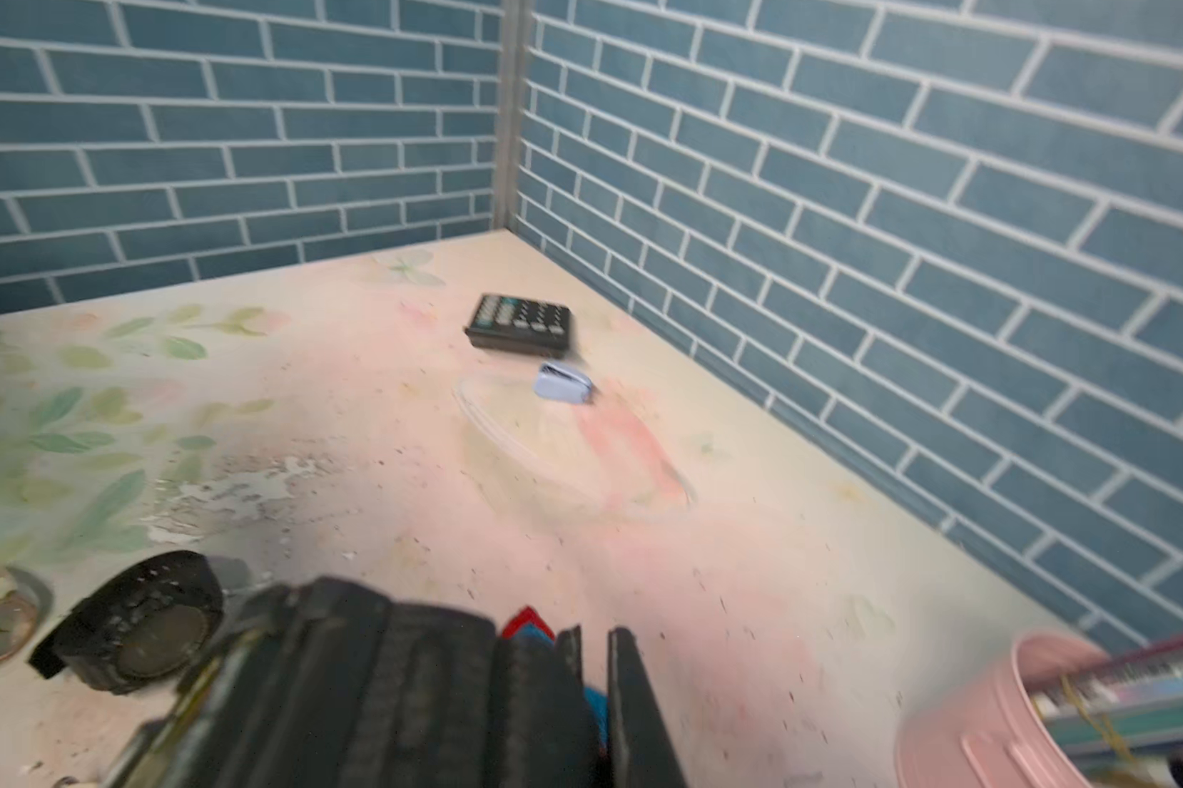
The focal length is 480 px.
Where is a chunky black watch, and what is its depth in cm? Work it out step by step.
Position in the image: (136, 632)
Edges: (101, 587), (161, 677)
Apparent size = sqrt((161 - 101)^2 + (677 - 587)^2) = 108 px
True size: about 6.1 cm
Depth = focal length * true size / apparent size = 480 * 6.1 / 108 = 27.1 cm
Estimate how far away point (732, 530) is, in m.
0.458
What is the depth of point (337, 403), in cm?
47.4
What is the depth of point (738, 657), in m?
0.363
